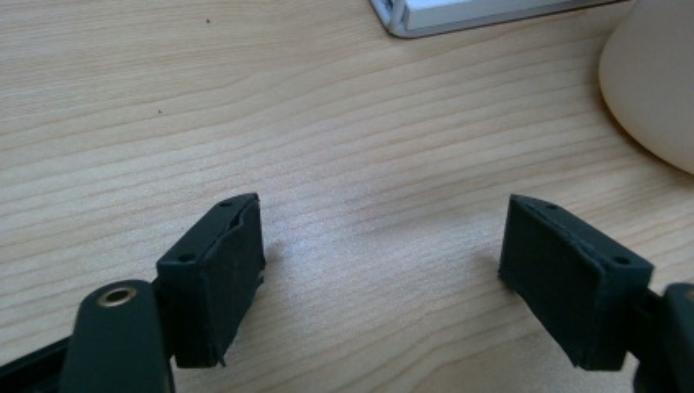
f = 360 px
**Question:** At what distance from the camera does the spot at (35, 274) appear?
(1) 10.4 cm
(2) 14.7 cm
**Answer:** 1

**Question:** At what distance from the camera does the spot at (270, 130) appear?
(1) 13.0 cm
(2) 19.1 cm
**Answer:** 1

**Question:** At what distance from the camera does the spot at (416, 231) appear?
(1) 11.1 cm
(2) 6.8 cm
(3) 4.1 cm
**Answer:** 1

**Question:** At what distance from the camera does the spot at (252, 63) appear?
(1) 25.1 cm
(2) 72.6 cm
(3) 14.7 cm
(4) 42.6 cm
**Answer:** 3

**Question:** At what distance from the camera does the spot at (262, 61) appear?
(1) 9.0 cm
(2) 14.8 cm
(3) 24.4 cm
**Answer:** 2

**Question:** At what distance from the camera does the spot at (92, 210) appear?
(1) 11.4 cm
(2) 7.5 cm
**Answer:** 1

